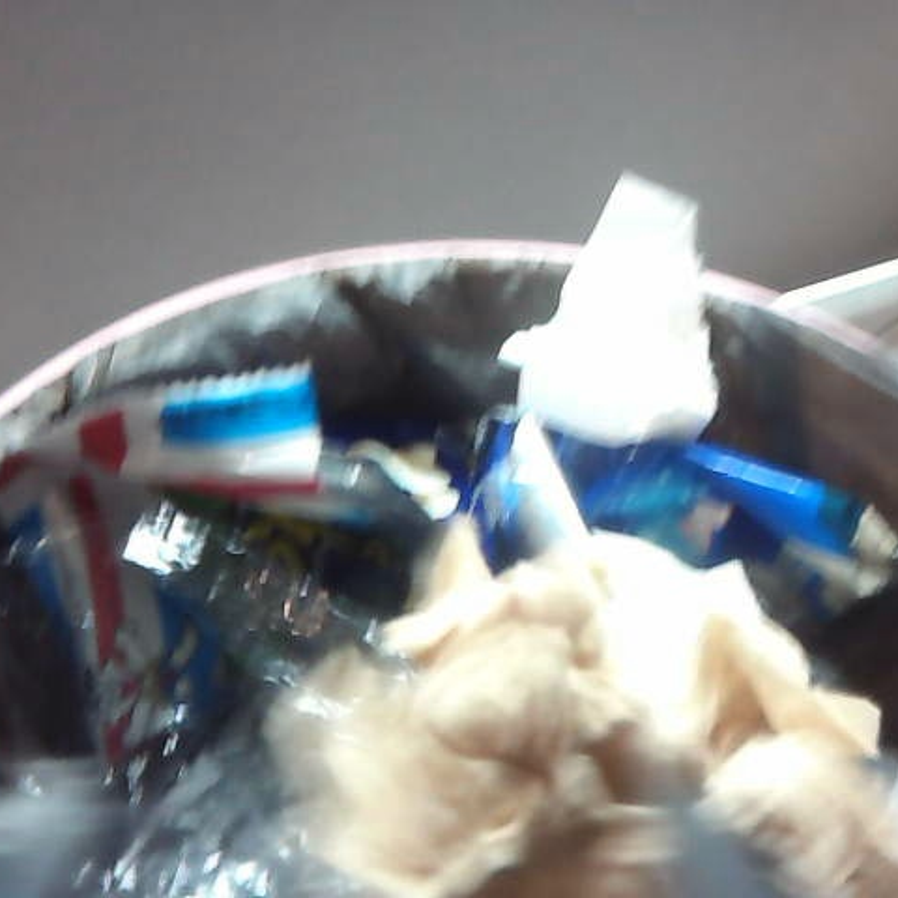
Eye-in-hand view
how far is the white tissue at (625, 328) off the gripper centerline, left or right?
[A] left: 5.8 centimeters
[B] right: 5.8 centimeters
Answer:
B
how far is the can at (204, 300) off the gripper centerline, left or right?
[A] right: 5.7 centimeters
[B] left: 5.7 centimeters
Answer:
B
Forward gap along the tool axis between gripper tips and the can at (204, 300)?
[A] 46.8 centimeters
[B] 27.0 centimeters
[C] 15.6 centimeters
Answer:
C
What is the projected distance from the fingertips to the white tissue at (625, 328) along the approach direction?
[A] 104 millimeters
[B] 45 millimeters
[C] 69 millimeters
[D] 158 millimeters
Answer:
D
